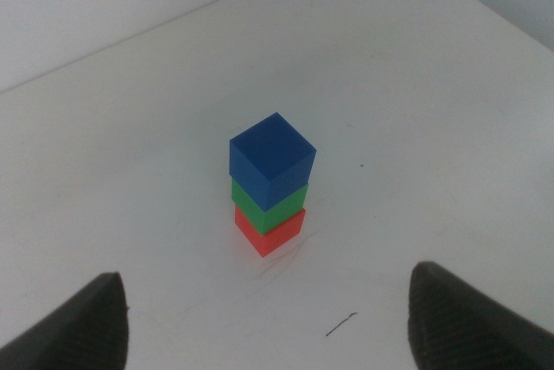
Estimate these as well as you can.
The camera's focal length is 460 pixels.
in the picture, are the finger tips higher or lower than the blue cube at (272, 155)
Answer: The finger tips are lower in the picture.
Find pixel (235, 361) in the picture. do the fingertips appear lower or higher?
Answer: The fingertips are higher in the picture.
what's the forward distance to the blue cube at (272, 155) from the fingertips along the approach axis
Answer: It's 25.2 centimetres.
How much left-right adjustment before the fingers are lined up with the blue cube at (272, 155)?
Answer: About 0.9 centimetres to the right.
